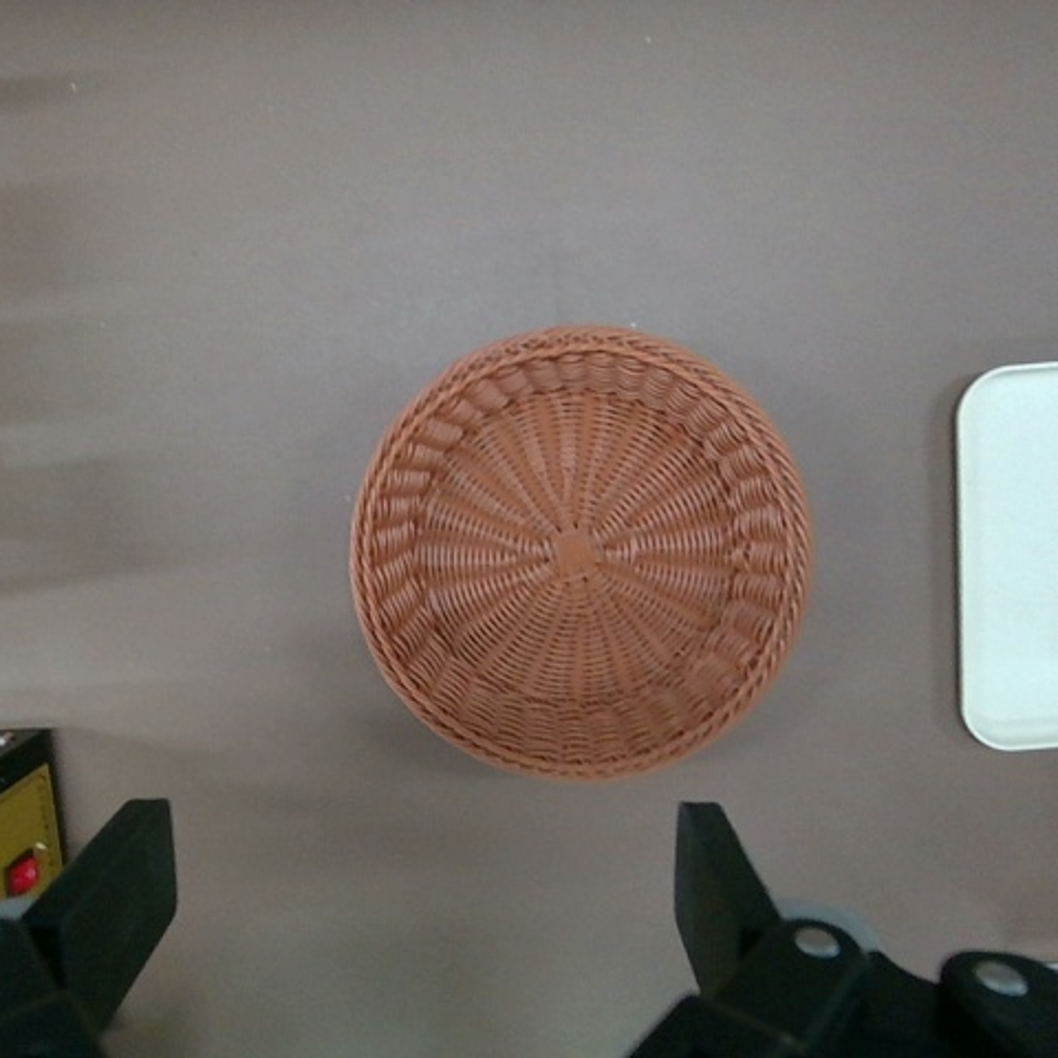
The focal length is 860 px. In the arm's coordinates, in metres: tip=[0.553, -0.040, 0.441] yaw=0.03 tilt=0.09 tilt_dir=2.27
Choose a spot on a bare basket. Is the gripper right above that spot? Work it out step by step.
Bare basket: pixel (578, 552)
Where the gripper would land: (508, 555)
Offset right in the picture ≈ 0.048 m
Offset up in the picture ≈ 0.003 m
Picture right, in the arm's axes = (cos(yaw), sin(yaw)) = (cos(0.03), sin(0.03)) = (1.000, 0.030)
Picture up, in the arm's axes = (-sin(yaw), cos(yaw)) = (-0.030, 1.000)
Move = offset right × picture right + offset up × picture up = 0.048 × (1.000, 0.030) + 0.003 × (-0.030, 1.000) = (0.048, 0.004) m
Target = tip + move = (0.553, -0.040) + (0.048, 0.004) = (0.601, -0.036) m
Distance to move = √(0.048² + 0.004²) = 0.048 m
Lined up (within 0.02 m)? 0.048 ≥ 0.02, so no
